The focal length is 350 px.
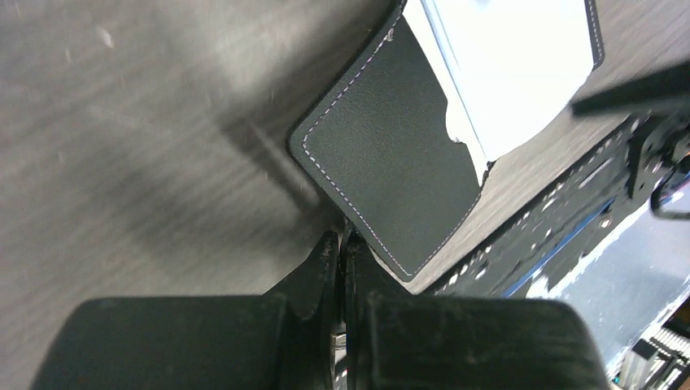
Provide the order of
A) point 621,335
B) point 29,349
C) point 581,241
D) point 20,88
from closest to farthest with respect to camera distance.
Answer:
point 20,88 < point 29,349 < point 581,241 < point 621,335

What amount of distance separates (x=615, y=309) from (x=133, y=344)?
0.55 m

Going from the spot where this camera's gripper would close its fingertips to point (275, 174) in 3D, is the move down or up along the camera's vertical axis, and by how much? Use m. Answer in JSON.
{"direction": "up", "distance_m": 0.026}

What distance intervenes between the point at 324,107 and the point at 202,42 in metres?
0.04

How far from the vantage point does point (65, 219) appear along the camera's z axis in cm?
9.8

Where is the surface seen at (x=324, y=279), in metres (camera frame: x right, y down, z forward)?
(-0.005, 0.022, 0.093)

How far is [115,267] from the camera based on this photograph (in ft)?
0.36

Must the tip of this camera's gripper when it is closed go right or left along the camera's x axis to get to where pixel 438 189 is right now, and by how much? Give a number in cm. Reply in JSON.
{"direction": "right", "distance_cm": 4.2}

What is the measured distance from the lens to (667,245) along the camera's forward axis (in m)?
0.44

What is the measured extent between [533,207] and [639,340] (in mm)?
557

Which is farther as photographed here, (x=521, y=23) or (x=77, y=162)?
(x=521, y=23)

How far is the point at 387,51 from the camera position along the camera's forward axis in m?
0.11

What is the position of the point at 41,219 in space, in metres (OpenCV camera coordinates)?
(-0.083, 0.006, 0.095)

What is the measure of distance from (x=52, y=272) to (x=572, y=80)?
21.8 cm

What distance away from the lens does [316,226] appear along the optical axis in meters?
0.14

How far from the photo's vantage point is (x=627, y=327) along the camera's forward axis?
0.50 metres

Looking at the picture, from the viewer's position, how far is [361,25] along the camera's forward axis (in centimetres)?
11.9

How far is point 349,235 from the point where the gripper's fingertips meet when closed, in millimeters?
13

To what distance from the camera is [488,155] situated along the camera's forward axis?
0.16m

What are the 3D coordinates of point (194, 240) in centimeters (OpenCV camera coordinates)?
(-5.1, 1.5, 11.9)

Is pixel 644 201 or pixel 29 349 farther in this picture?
pixel 644 201

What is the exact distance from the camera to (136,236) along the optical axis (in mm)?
109

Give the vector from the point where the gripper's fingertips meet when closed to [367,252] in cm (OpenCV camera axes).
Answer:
(1.0, 0.1, -3.1)

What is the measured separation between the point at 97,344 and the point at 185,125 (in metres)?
0.08

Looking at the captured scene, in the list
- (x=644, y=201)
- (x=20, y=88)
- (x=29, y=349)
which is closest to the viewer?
(x=20, y=88)

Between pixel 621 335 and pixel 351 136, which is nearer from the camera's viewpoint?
pixel 351 136

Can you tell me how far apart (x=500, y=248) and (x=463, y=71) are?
0.14 metres
